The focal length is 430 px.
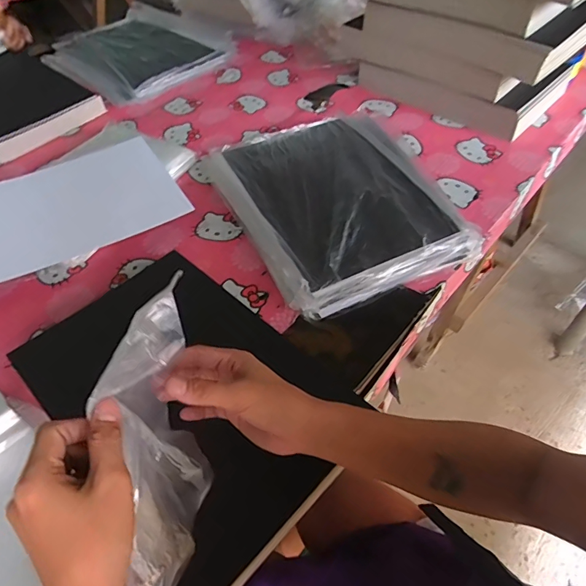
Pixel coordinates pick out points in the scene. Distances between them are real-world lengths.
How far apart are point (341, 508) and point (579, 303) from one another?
5.096 ft

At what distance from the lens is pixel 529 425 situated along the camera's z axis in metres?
1.43

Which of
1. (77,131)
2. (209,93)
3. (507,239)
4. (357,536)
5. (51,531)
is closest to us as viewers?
(51,531)

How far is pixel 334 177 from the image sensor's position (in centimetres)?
72.9

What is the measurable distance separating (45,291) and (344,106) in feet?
2.39

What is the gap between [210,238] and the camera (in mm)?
718

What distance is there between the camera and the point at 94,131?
3.178ft

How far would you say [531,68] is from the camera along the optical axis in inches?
30.42

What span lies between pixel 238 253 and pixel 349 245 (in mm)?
180

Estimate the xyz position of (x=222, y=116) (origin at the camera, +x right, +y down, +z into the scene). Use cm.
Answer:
(-15.8, -39.8, 97.3)

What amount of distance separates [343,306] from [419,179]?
28.3 cm

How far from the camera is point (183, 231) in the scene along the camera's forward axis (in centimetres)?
72.4

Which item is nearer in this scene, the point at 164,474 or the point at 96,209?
the point at 164,474

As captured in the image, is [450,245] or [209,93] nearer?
[450,245]

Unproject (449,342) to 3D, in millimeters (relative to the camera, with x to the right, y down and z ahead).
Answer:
(553, 174, 1523)

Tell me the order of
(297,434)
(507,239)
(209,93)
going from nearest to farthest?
(297,434) → (209,93) → (507,239)

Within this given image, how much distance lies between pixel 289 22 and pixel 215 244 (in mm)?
795

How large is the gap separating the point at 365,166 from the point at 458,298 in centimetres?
88.2

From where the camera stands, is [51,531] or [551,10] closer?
[51,531]

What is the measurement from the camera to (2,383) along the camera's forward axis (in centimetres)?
55.3

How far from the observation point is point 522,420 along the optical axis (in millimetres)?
1448

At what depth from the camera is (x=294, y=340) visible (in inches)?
23.16

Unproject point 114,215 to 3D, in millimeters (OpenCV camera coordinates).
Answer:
(-299, -129, 723)
